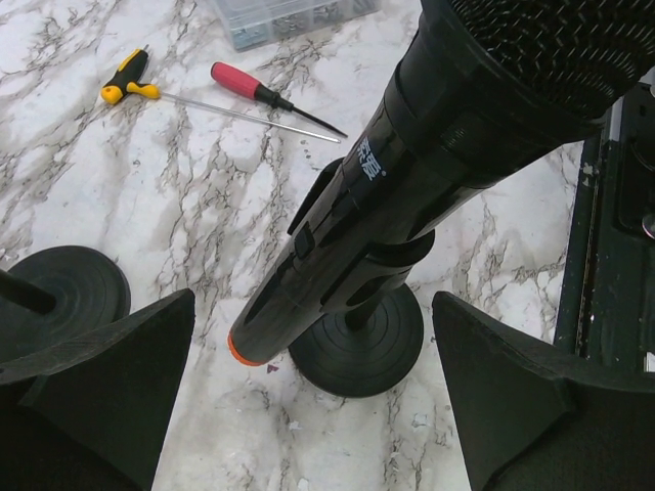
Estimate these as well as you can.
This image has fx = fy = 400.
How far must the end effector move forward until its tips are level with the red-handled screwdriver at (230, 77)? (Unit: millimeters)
around 329 millimeters

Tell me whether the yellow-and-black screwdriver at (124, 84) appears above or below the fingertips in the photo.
above

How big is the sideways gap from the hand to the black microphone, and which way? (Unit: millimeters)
right: 38 millimeters

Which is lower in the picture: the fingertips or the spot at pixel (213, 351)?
the spot at pixel (213, 351)

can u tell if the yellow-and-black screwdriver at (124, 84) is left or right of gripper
left

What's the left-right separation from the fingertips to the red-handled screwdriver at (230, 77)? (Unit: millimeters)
left: 98 millimeters

